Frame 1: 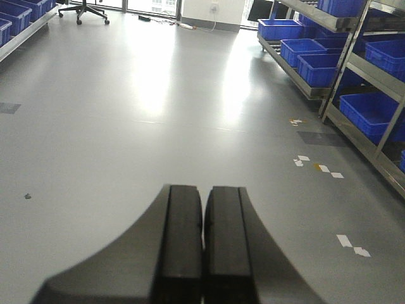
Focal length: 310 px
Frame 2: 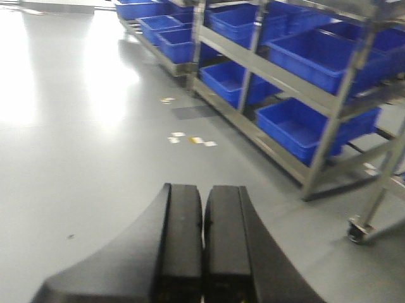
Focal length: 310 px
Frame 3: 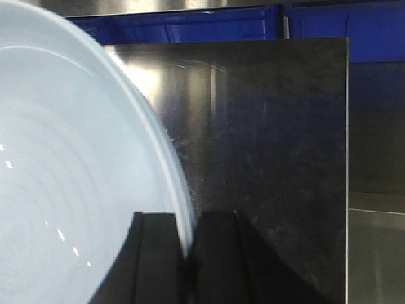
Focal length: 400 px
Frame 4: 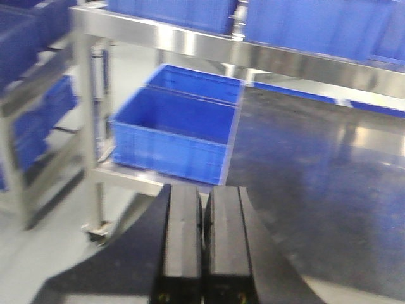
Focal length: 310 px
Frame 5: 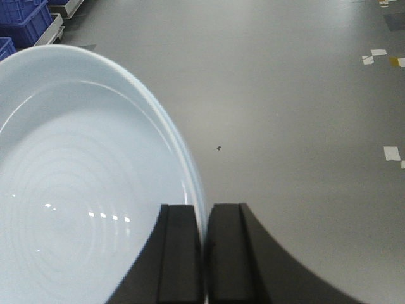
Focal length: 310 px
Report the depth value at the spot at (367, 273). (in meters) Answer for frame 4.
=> 0.33 metres
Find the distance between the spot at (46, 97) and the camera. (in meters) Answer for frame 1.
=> 2.19 metres
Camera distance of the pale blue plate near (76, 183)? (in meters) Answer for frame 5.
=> 0.17 metres
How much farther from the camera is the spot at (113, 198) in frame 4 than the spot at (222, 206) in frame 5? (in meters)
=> 1.21 metres
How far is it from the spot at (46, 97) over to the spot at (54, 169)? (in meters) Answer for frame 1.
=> 0.81 metres
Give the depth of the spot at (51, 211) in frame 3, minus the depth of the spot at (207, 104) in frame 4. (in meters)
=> -1.09 metres
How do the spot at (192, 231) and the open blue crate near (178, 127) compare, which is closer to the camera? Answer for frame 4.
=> the spot at (192, 231)
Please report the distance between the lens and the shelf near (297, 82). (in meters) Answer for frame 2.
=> 1.50 metres
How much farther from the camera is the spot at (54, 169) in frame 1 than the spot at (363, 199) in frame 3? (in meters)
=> 0.80 metres
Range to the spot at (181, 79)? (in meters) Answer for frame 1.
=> 2.78 metres
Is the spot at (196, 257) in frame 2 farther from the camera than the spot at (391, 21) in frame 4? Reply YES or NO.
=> NO
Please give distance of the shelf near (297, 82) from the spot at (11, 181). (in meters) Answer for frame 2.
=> 1.41 metres
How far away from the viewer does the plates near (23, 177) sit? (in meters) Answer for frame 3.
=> 0.17 metres
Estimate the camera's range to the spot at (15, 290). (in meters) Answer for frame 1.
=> 1.04 metres
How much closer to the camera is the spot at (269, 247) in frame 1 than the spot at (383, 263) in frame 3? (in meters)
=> 1.00 metres
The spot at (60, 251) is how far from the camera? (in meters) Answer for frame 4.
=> 1.07 metres
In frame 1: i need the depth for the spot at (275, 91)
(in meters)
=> 2.82 metres
